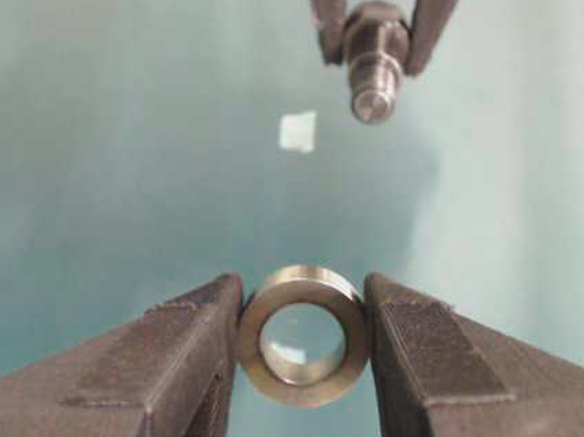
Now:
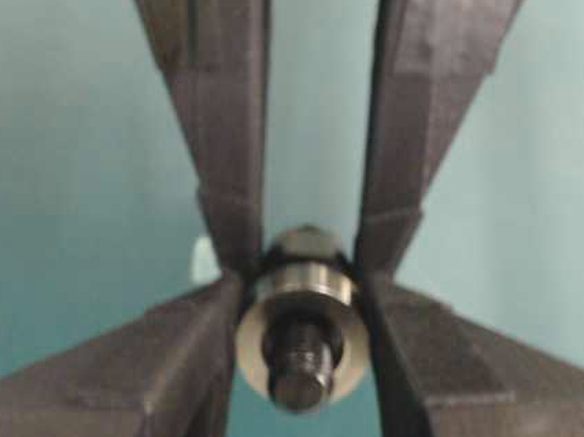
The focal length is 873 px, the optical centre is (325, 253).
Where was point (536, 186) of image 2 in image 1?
[550, 46]
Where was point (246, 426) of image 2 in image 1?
[313, 203]
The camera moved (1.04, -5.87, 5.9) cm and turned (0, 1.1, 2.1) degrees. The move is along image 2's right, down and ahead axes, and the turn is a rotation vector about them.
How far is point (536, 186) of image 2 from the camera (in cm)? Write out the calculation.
Match in image 1: (550, 46)
Lens distortion: small
With the camera's turn undone = (550, 46) rotated by (0, -1.1, -2.1) degrees = (525, 39)
Parallax in y = 39 - 186 = -147 px
Pixels from centre = 39 - 253 = -214 px
Depth = (focal length * move down - pixels from centre * move ahead) / parallax = (873 * (-5.87) - (-214) * 5.9) / (-147) = (-5124.51 - (-1262.6)) / (-147) = -3861.91 / (-147) = 26.3 cm
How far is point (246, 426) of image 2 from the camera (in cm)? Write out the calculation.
Match in image 1: (313, 203)
Lens distortion: small
With the camera's turn undone = (313, 203) rotated by (0, -1.1, -2.1) degrees = (294, 204)
Parallax in y = 204 - 426 = -222 px
Pixels from centre = 204 - 253 = -49 px
Depth = (focal length * move down - pixels from centre * move ahead) / parallax = (873 * (-5.87) - (-49) * 5.9) / (-222) = (-5124.51 - (-289.1)) / (-222) = -4835.41 / (-222) = 21.8 cm
